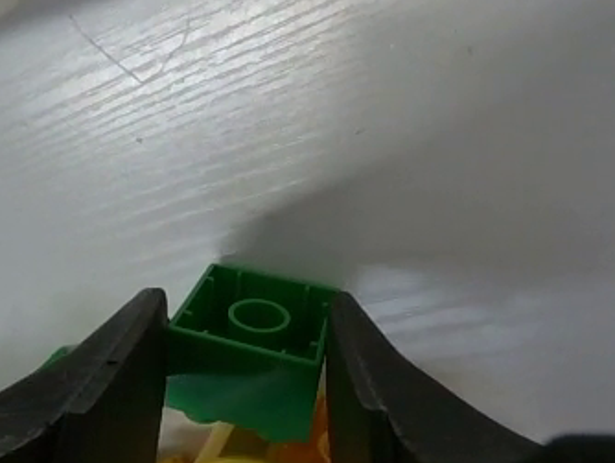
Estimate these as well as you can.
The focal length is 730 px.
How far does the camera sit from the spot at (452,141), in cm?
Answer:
14.9 centimetres
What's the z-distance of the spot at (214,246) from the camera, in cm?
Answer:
17.0 centimetres
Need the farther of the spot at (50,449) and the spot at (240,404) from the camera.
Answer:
the spot at (240,404)
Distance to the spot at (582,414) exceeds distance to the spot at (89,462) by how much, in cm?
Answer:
8.1 centimetres
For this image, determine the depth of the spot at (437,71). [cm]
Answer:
14.4 centimetres
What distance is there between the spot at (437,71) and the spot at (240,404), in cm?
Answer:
7.8 centimetres
